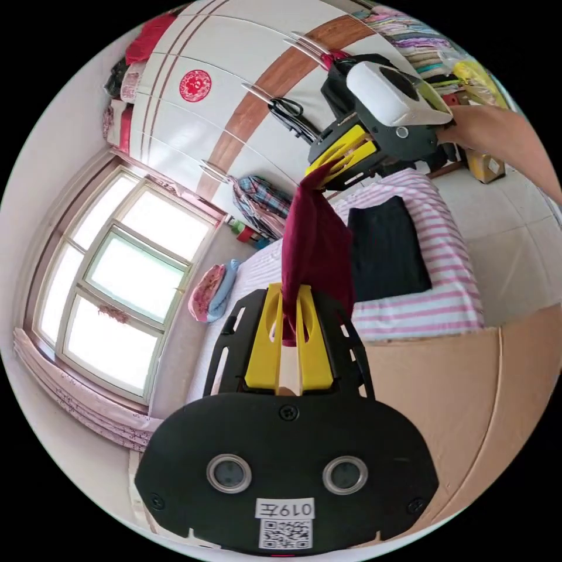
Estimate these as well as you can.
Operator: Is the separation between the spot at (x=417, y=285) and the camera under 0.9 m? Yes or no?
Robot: yes
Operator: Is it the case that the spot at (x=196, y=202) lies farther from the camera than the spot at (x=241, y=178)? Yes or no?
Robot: yes
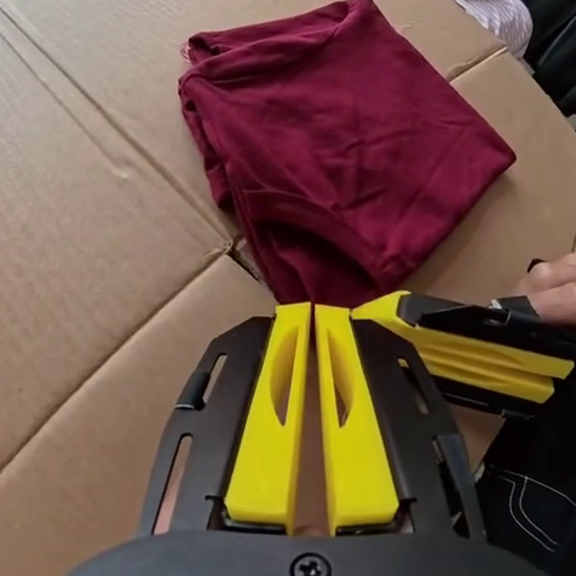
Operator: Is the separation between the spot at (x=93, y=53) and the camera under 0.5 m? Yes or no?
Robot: yes
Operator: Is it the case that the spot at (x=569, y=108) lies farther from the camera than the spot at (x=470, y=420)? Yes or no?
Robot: yes
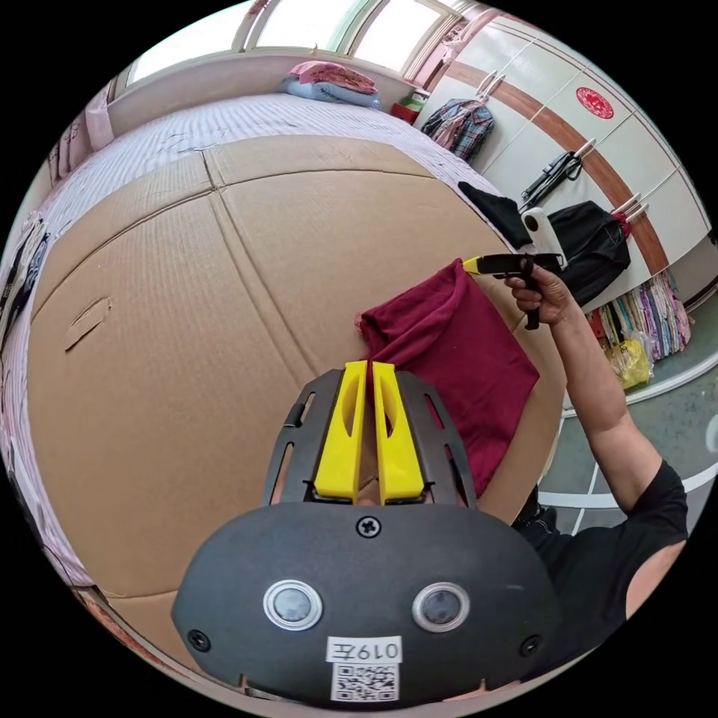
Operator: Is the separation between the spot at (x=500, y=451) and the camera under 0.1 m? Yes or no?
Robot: no
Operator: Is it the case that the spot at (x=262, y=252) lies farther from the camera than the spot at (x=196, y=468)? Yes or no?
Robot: yes
